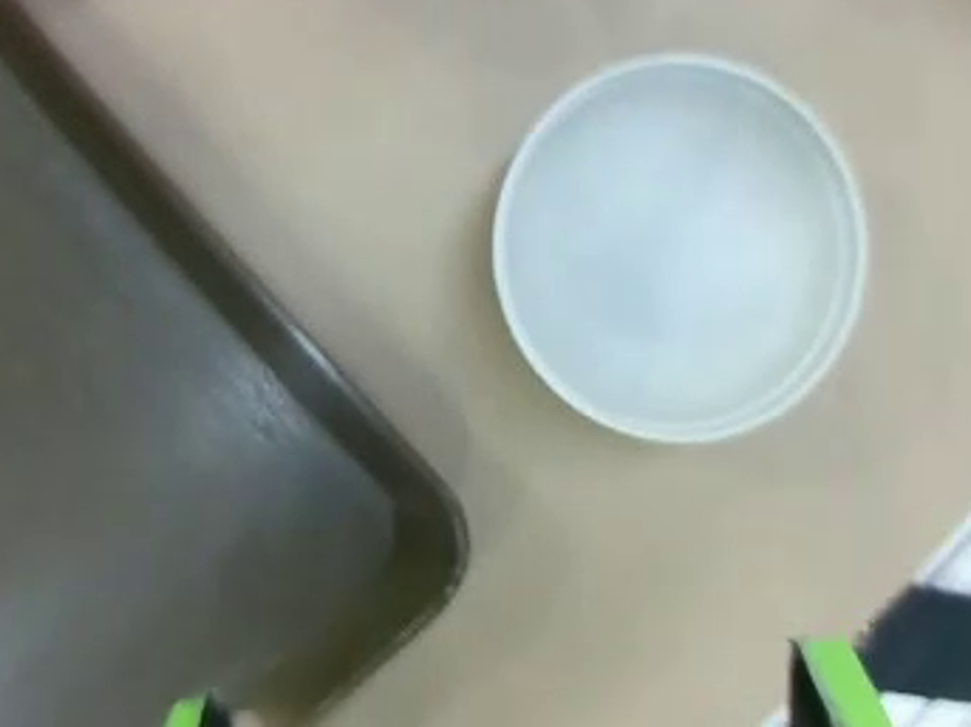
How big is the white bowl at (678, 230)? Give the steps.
Physical size ≈ 12.1 cm
Edges: (679, 55), (679, 442)
Apparent size = 442 - 55 = 387 px
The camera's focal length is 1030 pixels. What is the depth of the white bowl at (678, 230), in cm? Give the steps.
Distance from the camera = focal length × physical size / apparent size = 1030 × 12.1 / 387 = 32.2 cm
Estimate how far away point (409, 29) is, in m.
0.327
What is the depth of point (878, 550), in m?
0.356
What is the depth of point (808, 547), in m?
0.355
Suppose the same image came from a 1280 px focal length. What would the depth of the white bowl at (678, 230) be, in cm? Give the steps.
Distance from the camera = focal length × physical size / apparent size = 1280 × 12.1 / 387 = 40.0 cm
